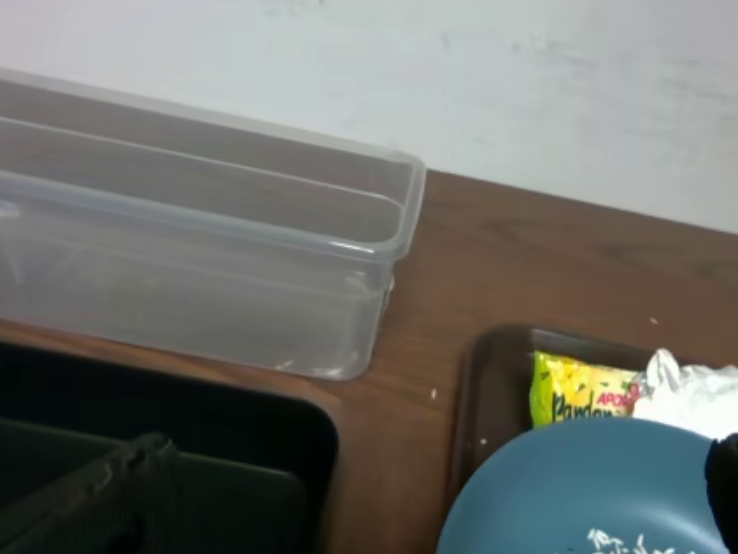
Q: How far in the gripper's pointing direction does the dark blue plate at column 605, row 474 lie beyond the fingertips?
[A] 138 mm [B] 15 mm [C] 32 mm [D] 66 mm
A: A
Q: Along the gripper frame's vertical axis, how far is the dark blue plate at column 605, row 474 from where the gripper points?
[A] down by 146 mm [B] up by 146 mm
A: A
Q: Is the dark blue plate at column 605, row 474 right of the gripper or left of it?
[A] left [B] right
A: B
